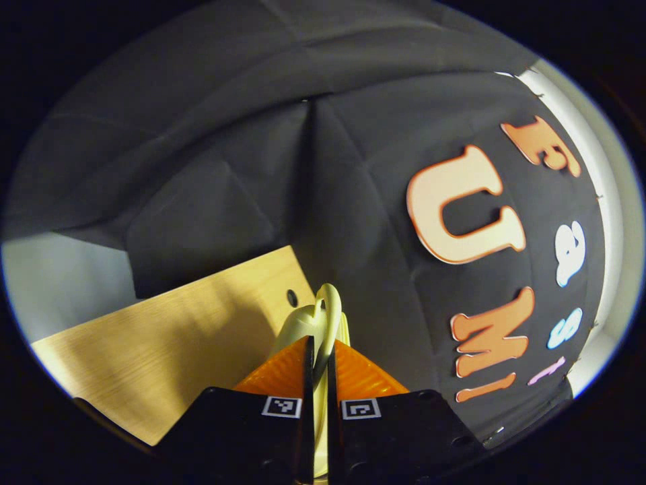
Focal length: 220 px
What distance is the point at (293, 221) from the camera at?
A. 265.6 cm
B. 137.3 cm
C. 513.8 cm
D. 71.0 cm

D

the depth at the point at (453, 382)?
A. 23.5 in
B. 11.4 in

A

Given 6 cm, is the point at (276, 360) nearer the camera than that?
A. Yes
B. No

B

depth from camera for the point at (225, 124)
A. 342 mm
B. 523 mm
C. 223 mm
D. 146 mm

B

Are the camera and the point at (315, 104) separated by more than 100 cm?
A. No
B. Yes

A

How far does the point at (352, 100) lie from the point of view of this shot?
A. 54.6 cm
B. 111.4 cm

A

